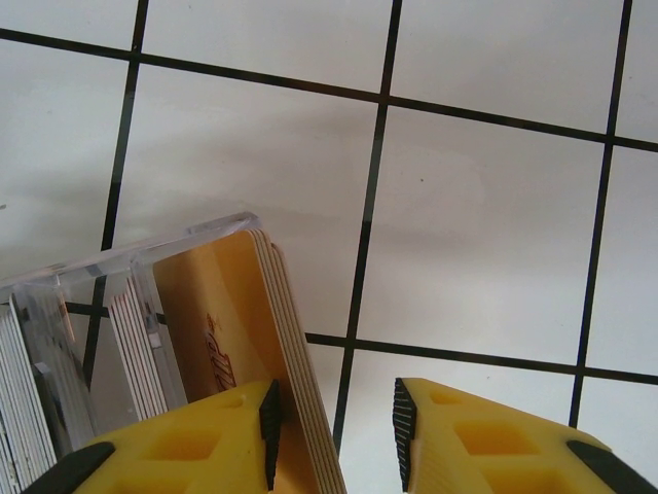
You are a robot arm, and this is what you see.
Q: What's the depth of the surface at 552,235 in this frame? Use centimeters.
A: 17.1 centimeters.
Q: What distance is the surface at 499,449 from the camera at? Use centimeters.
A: 7.1 centimeters.
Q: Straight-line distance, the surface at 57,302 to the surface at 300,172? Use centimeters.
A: 10.5 centimeters.
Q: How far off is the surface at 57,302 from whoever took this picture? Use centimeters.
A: 15.2 centimeters.
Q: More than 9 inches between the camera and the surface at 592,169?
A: Nope.
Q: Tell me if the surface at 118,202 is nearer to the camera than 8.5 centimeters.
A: Nope.
